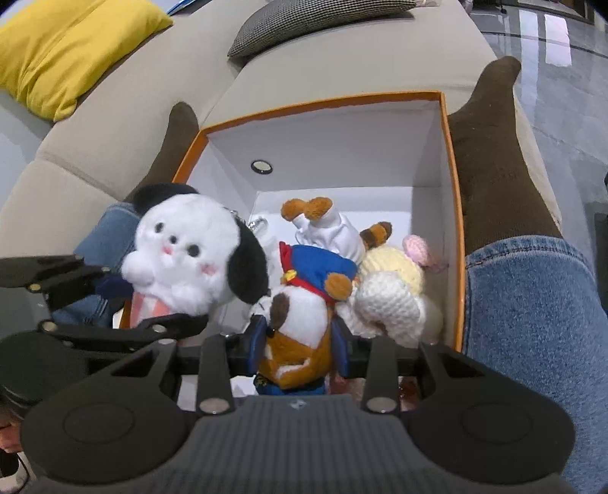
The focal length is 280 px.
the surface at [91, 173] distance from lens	0.42 m
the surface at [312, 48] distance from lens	0.50 m
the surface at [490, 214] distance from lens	0.18 m
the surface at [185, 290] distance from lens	0.16 m
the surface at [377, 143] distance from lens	0.22 m
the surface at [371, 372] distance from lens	0.07 m
